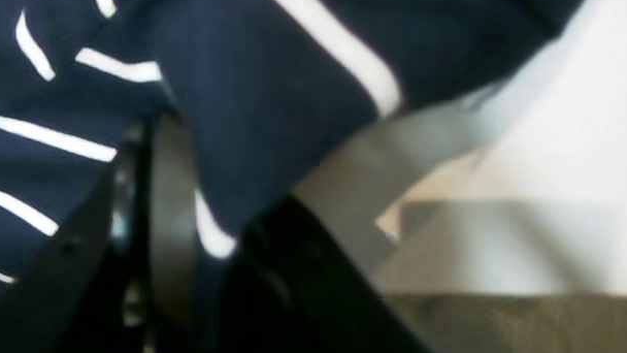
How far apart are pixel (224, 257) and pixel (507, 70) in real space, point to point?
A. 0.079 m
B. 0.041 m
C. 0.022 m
A.
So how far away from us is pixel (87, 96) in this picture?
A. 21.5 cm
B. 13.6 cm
B.
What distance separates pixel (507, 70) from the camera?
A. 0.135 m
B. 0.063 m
A.
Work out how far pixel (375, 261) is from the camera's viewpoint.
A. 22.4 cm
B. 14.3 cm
B.
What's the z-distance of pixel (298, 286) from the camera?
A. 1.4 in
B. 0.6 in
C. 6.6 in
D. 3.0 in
D.
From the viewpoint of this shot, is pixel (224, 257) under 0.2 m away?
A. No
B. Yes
B.
